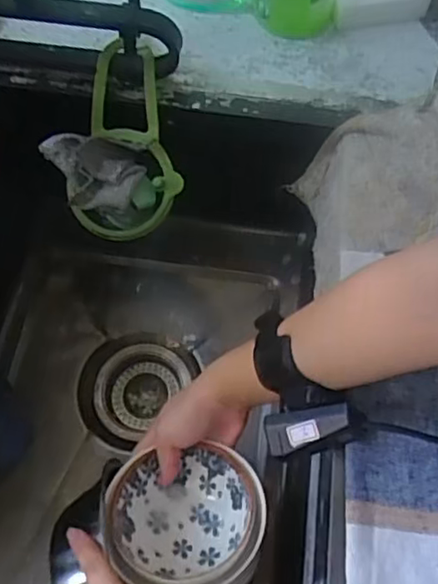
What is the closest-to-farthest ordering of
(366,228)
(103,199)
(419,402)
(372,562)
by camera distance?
(372,562)
(419,402)
(366,228)
(103,199)

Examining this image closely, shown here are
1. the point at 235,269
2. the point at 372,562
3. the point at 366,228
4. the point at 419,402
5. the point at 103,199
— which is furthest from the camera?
the point at 235,269

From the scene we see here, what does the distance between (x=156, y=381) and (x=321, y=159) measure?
328 millimetres

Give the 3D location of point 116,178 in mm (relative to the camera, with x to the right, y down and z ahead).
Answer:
(-101, -112, 594)

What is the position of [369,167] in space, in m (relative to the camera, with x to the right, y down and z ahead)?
(0.142, -0.119, 0.570)

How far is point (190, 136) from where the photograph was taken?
63.4cm

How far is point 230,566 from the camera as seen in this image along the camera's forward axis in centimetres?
47.3

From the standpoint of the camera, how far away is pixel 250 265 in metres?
0.748

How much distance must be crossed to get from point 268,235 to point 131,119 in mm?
236

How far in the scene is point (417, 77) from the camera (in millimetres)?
624

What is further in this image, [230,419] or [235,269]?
[235,269]

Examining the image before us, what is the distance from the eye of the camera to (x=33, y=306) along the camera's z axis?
0.809 meters

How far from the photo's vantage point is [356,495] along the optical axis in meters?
0.447

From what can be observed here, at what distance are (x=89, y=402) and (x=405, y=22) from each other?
0.548m

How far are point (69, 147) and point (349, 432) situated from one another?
376mm

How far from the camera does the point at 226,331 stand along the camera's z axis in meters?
0.813

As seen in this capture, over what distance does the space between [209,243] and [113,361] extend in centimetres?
18.4

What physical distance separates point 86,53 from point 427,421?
46.7cm

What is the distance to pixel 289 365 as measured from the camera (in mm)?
451

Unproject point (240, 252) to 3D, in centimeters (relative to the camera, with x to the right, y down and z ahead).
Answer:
(2.7, -5.1, 76.1)

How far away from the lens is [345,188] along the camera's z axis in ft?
1.843

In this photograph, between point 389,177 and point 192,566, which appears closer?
point 192,566
